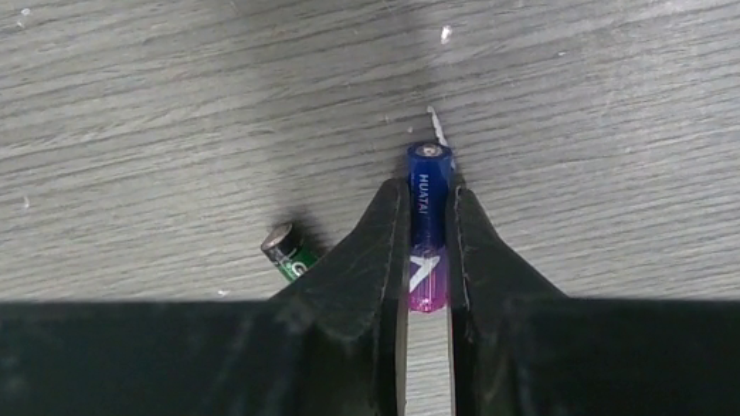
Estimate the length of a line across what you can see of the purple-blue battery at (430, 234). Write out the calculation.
Actual size ≈ 4.1 cm
Edges: (430, 142), (430, 311)
Apparent size = 311 − 142 = 169 px
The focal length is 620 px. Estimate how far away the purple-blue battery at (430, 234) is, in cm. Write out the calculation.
Distance from the camera = focal length × actual size ÷ apparent size = 620 × 4.1 ÷ 169 = 15.0 cm
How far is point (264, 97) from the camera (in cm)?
14.3
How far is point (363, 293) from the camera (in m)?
0.08
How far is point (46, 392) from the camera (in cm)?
3.1
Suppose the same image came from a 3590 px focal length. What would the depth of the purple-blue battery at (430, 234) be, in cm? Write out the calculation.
Distance from the camera = focal length × actual size ÷ apparent size = 3590 × 4.1 ÷ 169 = 87.1 cm
